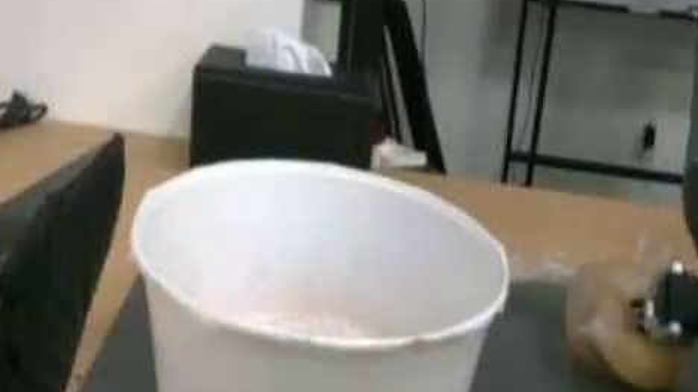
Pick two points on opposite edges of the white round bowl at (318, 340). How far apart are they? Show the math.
Physical size ~ 17.9 cm
Edges: (147, 283), (469, 391)
Size in pixels = sqrt((469 - 147)**2 + (391 - 283)**2) = 340 px
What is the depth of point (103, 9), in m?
0.88
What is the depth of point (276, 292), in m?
0.54
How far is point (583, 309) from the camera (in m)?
0.54
